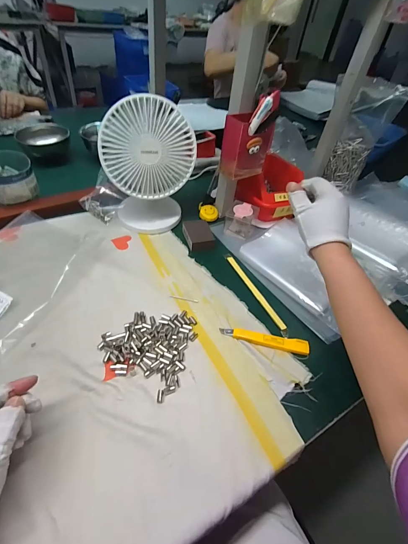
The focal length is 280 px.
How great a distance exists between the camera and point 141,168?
0.507 metres

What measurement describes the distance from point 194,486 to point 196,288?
0.279 m

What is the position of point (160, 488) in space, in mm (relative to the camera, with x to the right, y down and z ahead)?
(-47, 230, 297)

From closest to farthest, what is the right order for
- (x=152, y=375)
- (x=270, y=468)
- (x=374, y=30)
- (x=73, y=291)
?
(x=270, y=468) < (x=152, y=375) < (x=73, y=291) < (x=374, y=30)

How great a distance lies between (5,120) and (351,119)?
1026 millimetres

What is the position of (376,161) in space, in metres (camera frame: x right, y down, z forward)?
(0.794, -0.510, 1.339)

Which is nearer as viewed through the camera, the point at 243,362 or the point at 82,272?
the point at 243,362

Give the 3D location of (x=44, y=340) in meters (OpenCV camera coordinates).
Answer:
(-0.229, 0.098, 0.401)

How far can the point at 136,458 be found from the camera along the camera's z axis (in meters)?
0.313

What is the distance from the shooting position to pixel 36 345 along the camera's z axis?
0.394 meters

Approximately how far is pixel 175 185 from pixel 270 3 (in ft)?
0.925

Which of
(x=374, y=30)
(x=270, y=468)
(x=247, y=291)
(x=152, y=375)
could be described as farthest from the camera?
(x=374, y=30)

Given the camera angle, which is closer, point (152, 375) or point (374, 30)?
point (152, 375)

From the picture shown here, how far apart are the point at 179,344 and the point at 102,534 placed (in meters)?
0.216

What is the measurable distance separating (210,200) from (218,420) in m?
0.471

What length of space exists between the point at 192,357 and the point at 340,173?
0.644 metres

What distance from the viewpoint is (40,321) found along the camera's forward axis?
0.414 m

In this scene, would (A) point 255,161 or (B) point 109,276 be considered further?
(A) point 255,161

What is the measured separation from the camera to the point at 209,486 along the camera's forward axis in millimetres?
303

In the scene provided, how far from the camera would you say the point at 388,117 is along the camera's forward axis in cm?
68.3

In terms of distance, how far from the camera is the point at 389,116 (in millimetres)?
681

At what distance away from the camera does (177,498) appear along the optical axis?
0.292 meters

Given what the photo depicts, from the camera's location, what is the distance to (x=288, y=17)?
385 millimetres
